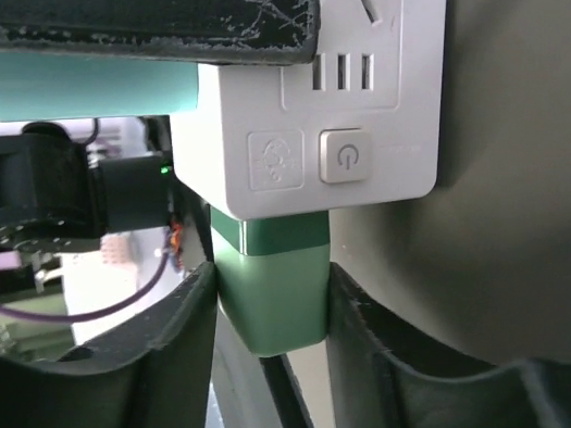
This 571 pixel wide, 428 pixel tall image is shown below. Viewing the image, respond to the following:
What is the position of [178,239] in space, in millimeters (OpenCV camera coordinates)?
(-95, 23, 379)

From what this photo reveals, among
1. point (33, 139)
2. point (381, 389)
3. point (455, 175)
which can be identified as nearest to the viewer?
point (381, 389)

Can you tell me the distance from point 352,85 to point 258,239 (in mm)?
44

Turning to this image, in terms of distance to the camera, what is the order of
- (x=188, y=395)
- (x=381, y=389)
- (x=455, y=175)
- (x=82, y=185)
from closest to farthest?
(x=381, y=389)
(x=188, y=395)
(x=455, y=175)
(x=82, y=185)

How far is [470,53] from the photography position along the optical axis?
10.4 cm

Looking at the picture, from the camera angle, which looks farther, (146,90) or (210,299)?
(210,299)

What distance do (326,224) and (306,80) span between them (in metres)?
0.04

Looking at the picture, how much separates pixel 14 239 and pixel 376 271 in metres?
0.26

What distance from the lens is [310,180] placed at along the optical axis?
0.10 meters

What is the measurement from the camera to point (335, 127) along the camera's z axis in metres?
0.10

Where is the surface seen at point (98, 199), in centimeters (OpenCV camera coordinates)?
(-14.5, -1.1, 32.8)

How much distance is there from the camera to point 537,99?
91 millimetres

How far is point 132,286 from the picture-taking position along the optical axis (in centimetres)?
68.0

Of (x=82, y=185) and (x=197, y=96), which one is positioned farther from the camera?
(x=82, y=185)

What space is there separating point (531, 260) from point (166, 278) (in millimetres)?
424

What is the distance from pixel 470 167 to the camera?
0.356ft

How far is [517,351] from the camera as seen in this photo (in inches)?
4.06

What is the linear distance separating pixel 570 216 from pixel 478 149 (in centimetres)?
2.7

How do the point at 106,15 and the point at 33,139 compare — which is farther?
the point at 33,139

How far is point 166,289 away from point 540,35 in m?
0.45

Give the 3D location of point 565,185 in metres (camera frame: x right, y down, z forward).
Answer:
(0.058, -0.006, 0.088)

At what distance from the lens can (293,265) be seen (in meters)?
0.12

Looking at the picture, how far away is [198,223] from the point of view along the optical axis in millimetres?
330
